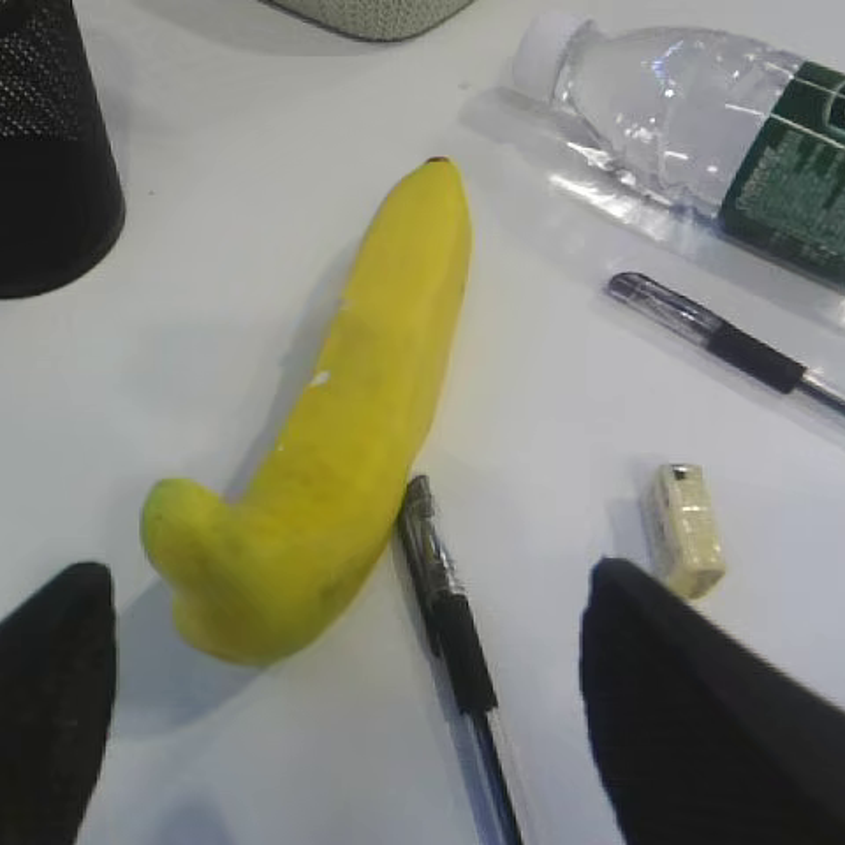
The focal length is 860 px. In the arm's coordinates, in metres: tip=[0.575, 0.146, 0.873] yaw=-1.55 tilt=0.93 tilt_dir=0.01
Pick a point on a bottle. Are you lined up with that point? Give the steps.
Bottle: at (743, 132)
Spot straight below the gripper: (334, 766)
Gap right in the image ≈ 0.138 m
Gap up in the image ≈ 0.196 m
Image right, in the arm's axes = (cos(yaw), sin(yaw)) = (cos(-1.55), sin(-1.55)) = (0.021, -1.000)
Image up, in the arm's axes = (-sin(yaw), cos(yaw)) = (1.000, 0.021)
Move = gap right · image right + gap up · image up = 0.138 · (0.021, -1.000) + 0.196 · (1.000, 0.021) = (0.199, -0.134) m
New position = tip + move = (0.575, 0.146) + (0.199, -0.134) = (0.774, 0.012) m
Distance to move = √(0.199² + (-0.134)²) = 0.240 m
Lined up (within 0.02 m)? 0.240 ≥ 0.02, so no
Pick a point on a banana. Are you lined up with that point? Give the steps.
Banana: at (263, 571)
Spot straight below the gripper: (334, 766)
Gap right in the image ≈ -0.015 m
Gap up in the image ≈ 0.025 m
Image right, in the arm's axes = (cos(yaw), sin(yaw)) = (cos(-1.55), sin(-1.55)) = (0.021, -1.000)
Image up, in the arm's axes = (-sin(yaw), cos(yaw)) = (1.000, 0.021)
Move = gap right · image right + gap up · image up = -0.015 · (0.021, -1.000) + 0.025 · (1.000, 0.021) = (0.025, 0.016) m
New position = tip + move = (0.575, 0.146) + (0.025, 0.016) = (0.600, 0.162) m
Distance to move = √(0.025² + 0.016²) = 0.030 m
Lined up (within 0.02 m)? 0.030 ≥ 0.02, so no
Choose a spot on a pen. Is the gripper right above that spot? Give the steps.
Pen: at (442, 602)
Spot straight below the gripper: (334, 766)
Gap right in the image ≈ 0.030 m
Gap up in the image ≈ 0.040 m
Image right, in the arm's axes = (cos(yaw), sin(yaw)) = (cos(-1.55), sin(-1.55)) = (0.021, -1.000)
Image up, in the arm's axes = (-sin(yaw), cos(yaw)) = (1.000, 0.021)
Move = gap right · image right + gap up · image up = 0.030 · (0.021, -1.000) + 0.040 · (1.000, 0.021) = (0.041, -0.029) m
New position = tip + move = (0.575, 0.146) + (0.041, -0.029) = (0.616, 0.117) m
Distance to move = √(0.041² + (-0.029)²) = 0.050 m
Lined up (within 0.02 m)? 0.050 ≥ 0.02, so no
